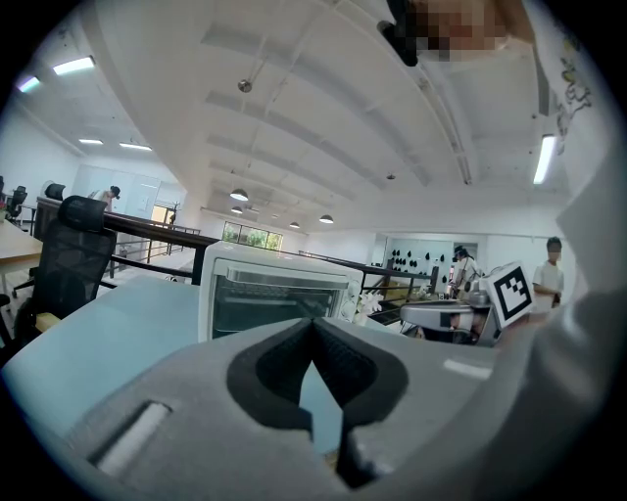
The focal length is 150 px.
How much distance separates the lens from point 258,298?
1.696 ft

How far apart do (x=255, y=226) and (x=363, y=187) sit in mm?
4329

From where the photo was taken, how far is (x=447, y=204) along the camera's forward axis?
9.891 ft

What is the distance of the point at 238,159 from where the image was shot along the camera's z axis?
367.8cm

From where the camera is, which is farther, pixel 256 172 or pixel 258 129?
pixel 256 172

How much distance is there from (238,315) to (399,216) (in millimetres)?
4898

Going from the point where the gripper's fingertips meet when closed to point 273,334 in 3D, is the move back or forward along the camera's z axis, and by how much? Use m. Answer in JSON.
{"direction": "back", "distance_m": 0.032}

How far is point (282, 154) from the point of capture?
3.593m

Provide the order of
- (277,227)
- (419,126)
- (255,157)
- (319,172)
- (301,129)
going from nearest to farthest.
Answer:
1. (419,126)
2. (301,129)
3. (255,157)
4. (319,172)
5. (277,227)

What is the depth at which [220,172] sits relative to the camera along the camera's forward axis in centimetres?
407.8

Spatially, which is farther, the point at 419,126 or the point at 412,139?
the point at 412,139

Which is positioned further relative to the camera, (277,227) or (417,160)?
(277,227)

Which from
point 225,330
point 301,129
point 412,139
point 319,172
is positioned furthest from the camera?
point 319,172

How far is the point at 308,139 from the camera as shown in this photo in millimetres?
2938

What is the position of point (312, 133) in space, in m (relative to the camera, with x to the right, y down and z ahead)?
(-0.025, -2.514, 2.812)

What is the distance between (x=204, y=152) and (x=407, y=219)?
20.838ft

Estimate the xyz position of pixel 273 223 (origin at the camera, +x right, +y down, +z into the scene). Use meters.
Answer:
(-1.646, -0.955, 6.016)

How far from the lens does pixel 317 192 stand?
522.3 centimetres

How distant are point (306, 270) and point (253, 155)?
433.6 centimetres

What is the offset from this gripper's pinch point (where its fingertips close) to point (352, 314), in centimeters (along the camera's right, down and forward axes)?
(11.3, 15.9, 31.6)

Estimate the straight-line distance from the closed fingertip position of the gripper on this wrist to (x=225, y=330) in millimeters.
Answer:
312

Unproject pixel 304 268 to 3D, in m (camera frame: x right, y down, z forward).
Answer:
(-0.021, 0.052, 0.338)

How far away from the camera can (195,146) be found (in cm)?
297.7

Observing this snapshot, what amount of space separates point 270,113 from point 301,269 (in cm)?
350.3

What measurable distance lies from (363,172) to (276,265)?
14.241 ft

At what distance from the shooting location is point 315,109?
84.46 inches

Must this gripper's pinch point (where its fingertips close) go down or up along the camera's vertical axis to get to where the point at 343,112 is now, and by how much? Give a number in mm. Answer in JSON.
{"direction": "up", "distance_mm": 2507}
